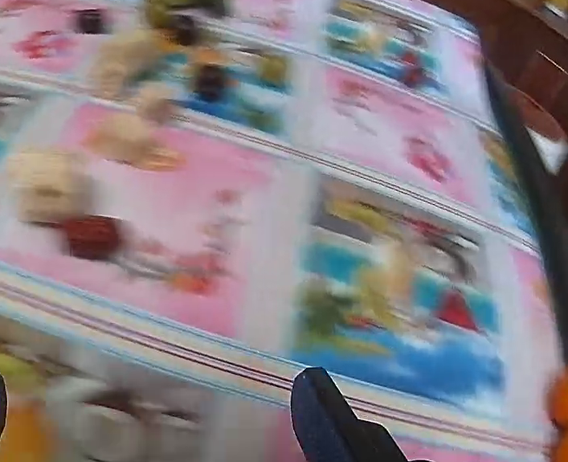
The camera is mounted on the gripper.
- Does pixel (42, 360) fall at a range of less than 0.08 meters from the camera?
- No
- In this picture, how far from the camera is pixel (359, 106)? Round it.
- Pixel (359, 106) has a depth from the camera of 0.37 meters.
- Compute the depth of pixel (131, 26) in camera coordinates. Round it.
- Looking through the camera, pixel (131, 26) is about 0.36 meters away.
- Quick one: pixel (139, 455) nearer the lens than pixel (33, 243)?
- Yes
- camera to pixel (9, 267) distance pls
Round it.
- The distance between the lens and pixel (9, 267) is 0.19 meters.
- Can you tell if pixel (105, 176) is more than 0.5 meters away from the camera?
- No
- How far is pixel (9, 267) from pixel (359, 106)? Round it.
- In the real scene, pixel (9, 267) and pixel (359, 106) are separated by 0.27 meters, point to point.
